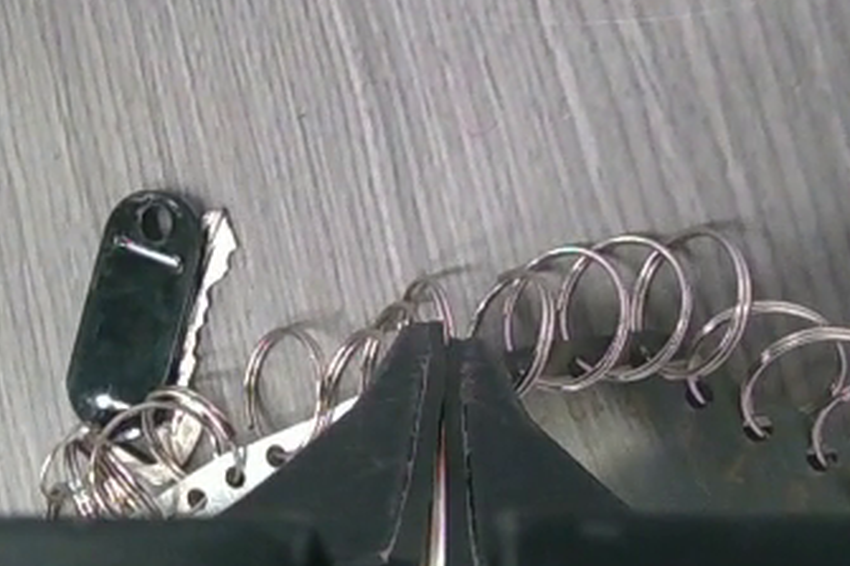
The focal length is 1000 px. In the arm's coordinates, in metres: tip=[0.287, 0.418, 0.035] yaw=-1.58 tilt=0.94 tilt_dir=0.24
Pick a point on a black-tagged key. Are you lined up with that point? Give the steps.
Black-tagged key: pixel (148, 262)
Where the gripper would land if lowered vertically: (478, 348)
Gap right in the picture ≈ -0.064 m
Gap up in the picture ≈ 0.014 m
Picture right, in the arm's axes = (cos(yaw), sin(yaw)) = (cos(-1.58), sin(-1.58)) = (-0.009, -1.000)
Picture up, in the arm's axes = (-sin(yaw), cos(yaw)) = (1.000, -0.009)
Move = gap right · picture right + gap up · picture up = -0.064 · (-0.009, -1.000) + 0.014 · (1.000, -0.009) = (0.015, 0.064) m
Target = tip + move = (0.287, 0.418) + (0.015, 0.064) = (0.302, 0.482) m
Length of the move = √(0.015² + 0.064²) = 0.066 m
Lined up (within 0.02 m)? 0.066 ≥ 0.02, so no
